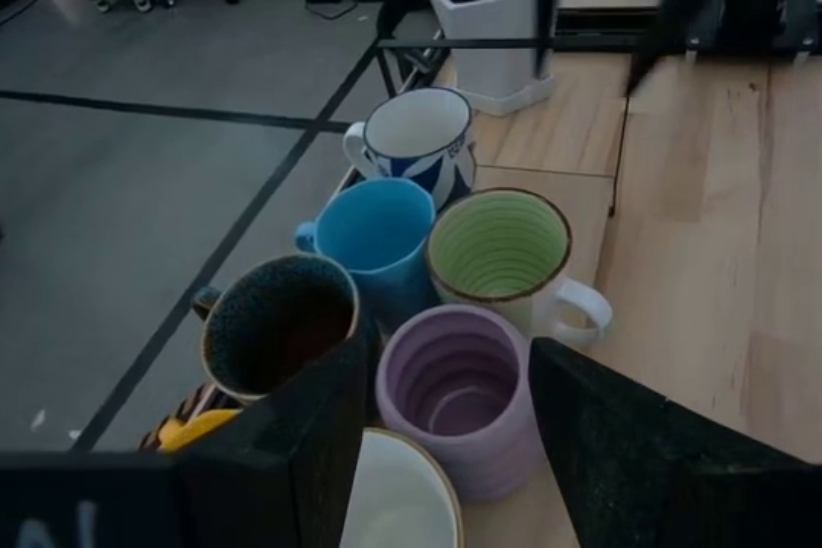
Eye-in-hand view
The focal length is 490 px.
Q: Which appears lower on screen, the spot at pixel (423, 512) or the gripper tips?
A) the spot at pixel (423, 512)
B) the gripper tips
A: A
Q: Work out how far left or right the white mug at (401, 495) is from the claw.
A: Left: 1.5 centimeters.
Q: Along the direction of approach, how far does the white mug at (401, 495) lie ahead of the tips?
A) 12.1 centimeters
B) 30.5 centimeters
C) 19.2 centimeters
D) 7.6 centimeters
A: D
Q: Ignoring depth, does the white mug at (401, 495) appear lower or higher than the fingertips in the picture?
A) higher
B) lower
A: B
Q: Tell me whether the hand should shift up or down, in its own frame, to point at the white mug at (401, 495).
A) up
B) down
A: B
